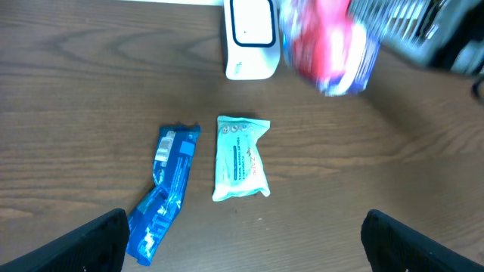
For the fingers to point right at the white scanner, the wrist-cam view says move up.
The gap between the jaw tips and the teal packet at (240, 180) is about 25 centimeters.
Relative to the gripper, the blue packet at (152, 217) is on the left.
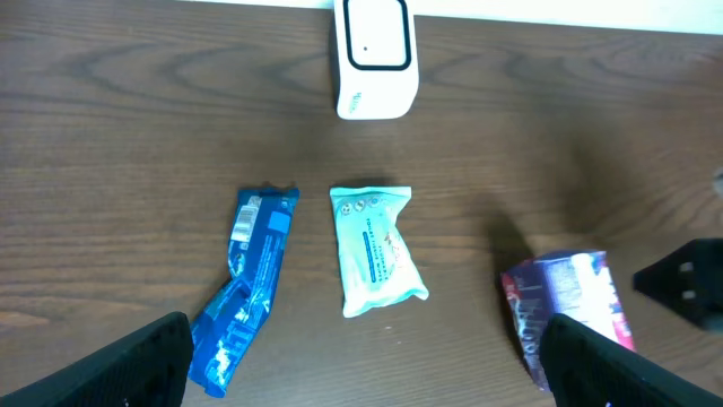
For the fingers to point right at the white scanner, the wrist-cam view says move up.
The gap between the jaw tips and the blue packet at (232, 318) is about 25 centimeters.
